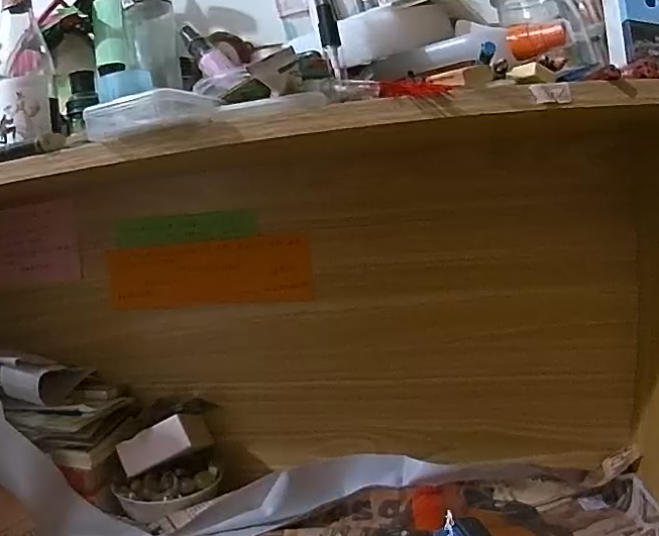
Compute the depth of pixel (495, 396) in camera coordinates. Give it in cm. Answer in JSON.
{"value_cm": 57.6}
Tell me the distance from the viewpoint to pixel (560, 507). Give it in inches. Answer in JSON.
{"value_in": 21.3}
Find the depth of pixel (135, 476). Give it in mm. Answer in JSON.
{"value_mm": 541}
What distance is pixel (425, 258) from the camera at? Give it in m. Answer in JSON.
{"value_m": 0.571}
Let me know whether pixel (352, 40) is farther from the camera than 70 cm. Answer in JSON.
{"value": false}
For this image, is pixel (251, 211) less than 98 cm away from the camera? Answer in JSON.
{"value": true}
